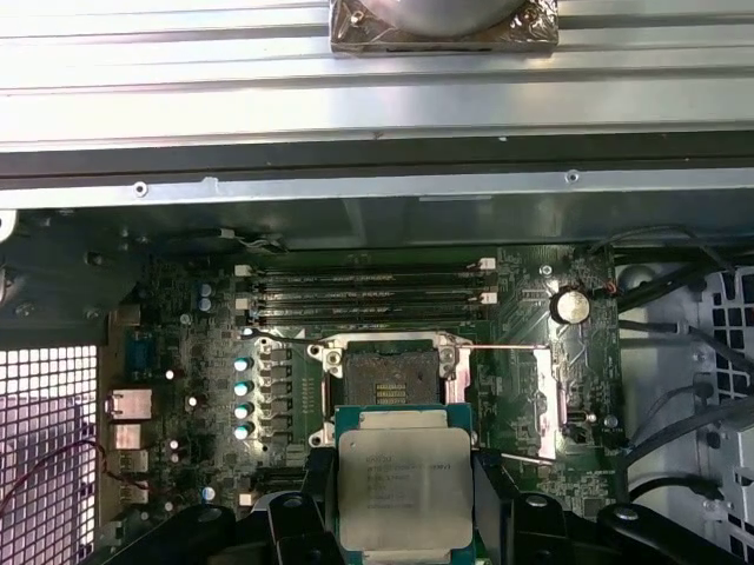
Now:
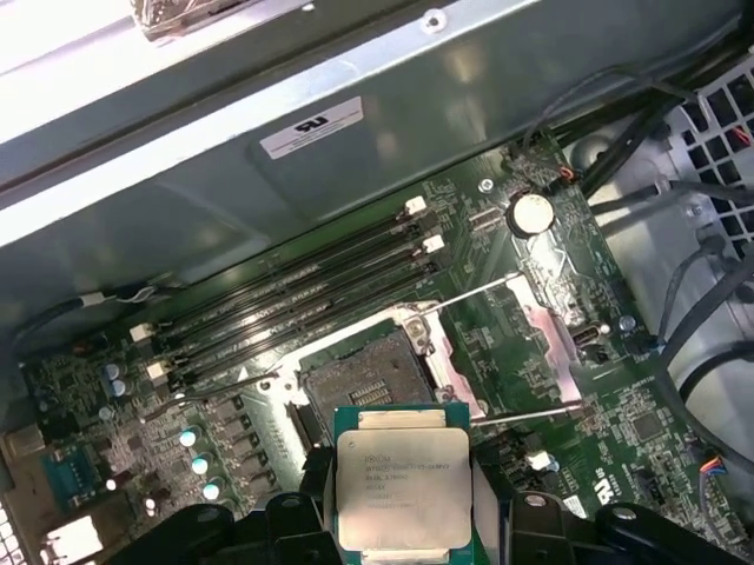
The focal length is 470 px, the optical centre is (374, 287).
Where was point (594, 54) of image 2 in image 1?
[667, 214]
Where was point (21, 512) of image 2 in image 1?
[104, 366]
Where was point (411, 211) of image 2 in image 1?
[482, 266]
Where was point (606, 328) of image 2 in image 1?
[592, 418]
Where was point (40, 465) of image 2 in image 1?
[124, 337]
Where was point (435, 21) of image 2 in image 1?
[573, 177]
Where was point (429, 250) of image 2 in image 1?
[484, 301]
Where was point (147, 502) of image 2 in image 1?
[190, 399]
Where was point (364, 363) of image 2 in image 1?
[397, 365]
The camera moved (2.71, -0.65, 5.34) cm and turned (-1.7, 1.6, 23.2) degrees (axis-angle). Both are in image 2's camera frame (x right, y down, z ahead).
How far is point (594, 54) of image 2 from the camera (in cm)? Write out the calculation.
Match in image 1: (667, 214)
Lens distortion: small
Corrected for the turn = (667, 214) rotated by (1.7, -1.6, -23.2) degrees = (597, 95)
Disparity in y = 95 − 54 = 41 px
Pixels from centre = 95 − 287 = -192 px
Depth = (focal length × move down − pixels from centre × move ahead) ÷ disparity = (470 × (-0.65) − (-192) × 5.34) ÷ 41 = (-305.5 − (-1025.28)) ÷ 41 = 719.78 ÷ 41 = 17.6 cm
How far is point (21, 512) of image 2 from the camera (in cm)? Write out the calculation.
Match in image 1: (104, 366)
Lens distortion: small
Corrected for the turn = (104, 366) rotated by (1.7, -1.6, -23.2) degrees = (140, 456)
Disparity in x = 140 − 21 = 119 px
Pixels from centre = 140 − 374 = -234 px
Depth = (focal length × move right − pixels from centre × move ahead) ÷ disparity = (470 × 2.71 − (-234) × 5.34) ÷ 119 = (1273.7 − (-1249.56)) ÷ 119 = 2523.26 ÷ 119 = 21.2 cm
